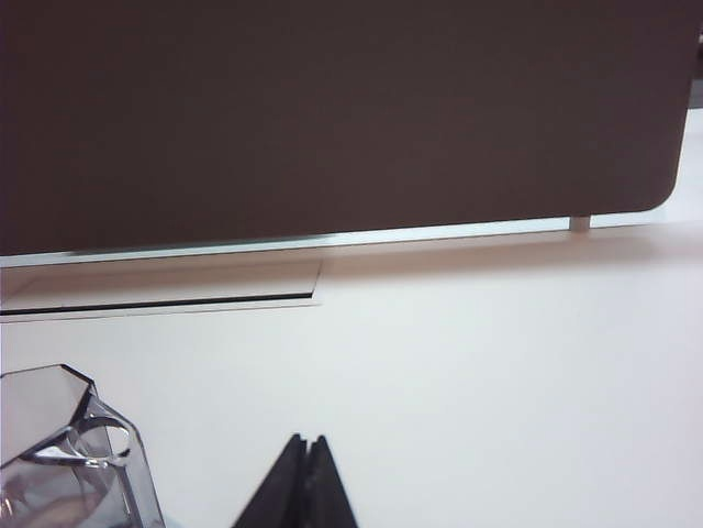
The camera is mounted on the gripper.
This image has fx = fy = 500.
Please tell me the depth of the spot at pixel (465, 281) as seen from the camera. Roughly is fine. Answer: Approximately 54 centimeters.
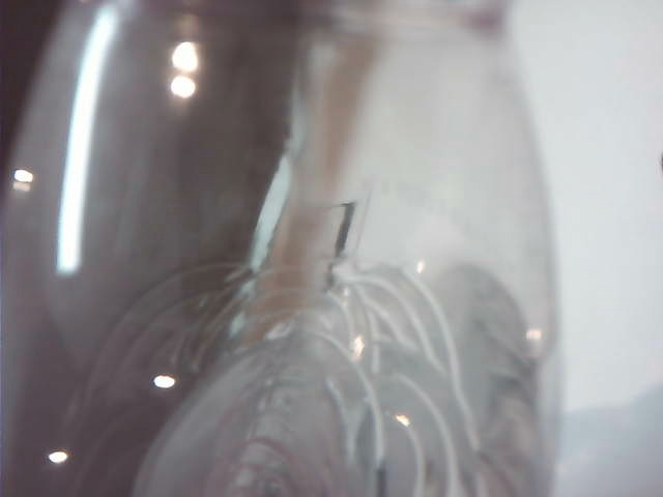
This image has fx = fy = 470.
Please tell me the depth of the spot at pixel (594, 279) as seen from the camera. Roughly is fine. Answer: Approximately 18 centimeters.
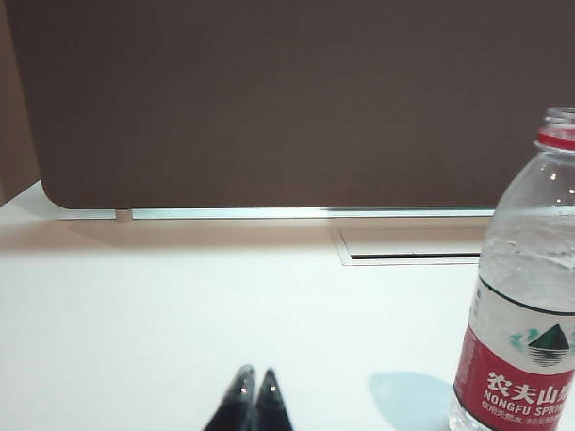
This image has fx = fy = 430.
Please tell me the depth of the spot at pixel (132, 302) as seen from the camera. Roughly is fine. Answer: Approximately 46 centimeters.
